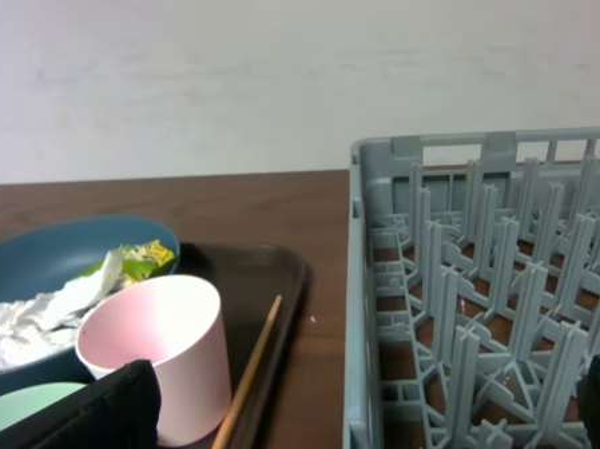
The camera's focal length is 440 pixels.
[INFO] planar end effector move to the wooden chopstick: 9 cm to the left, then 15 cm down
[INFO] the pinkish-white cup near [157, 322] lateral offset from the fingertips: 13 cm to the left
[INFO] L/R offset from the fingertips to the dark-blue bowl-plate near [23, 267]: 31 cm to the left
[INFO] lateral correction for the black tray near [254, 273]: Left
[INFO] forward distance from the fingertips along the tool axis to the black tray near [254, 273]: 29 cm
